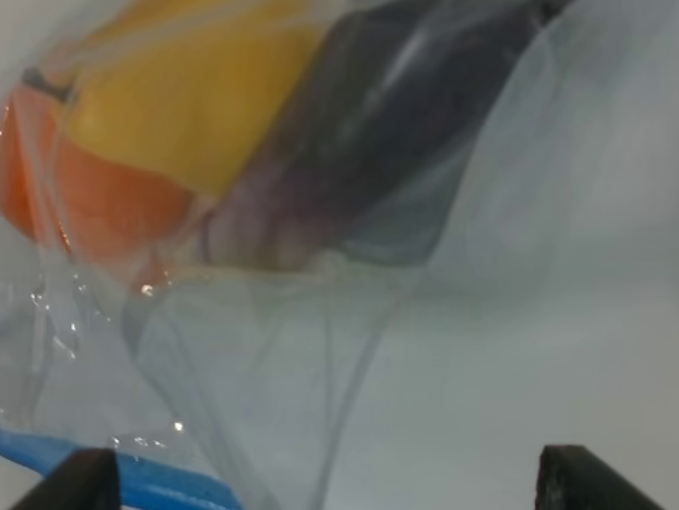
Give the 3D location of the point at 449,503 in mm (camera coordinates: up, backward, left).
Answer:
(-60, -208, -26)

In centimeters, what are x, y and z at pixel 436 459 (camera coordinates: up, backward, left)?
(-5.0, -21.3, -2.4)

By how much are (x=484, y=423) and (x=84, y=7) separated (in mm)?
336

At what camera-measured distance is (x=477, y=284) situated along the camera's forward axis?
0.211m

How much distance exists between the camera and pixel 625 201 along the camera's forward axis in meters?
0.187

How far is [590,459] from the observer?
0.111 m

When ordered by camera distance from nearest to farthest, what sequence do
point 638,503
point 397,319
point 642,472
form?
point 638,503 → point 642,472 → point 397,319

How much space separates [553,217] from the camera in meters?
0.199

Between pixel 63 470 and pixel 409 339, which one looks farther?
pixel 409 339

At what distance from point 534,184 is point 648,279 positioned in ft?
0.118

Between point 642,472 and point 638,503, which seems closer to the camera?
point 638,503

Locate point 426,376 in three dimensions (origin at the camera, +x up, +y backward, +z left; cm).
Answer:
(-3.1, -21.8, -2.2)

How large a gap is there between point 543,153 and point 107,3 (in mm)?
291

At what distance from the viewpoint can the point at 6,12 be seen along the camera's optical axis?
1.760 ft

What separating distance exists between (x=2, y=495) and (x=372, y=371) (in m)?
0.240

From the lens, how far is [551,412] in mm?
193

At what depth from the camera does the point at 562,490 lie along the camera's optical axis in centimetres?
10.7

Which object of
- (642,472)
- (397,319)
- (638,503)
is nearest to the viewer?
(638,503)

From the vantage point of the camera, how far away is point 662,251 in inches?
7.09

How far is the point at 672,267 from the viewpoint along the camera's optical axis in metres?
0.178

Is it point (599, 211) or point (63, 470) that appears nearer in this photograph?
point (63, 470)
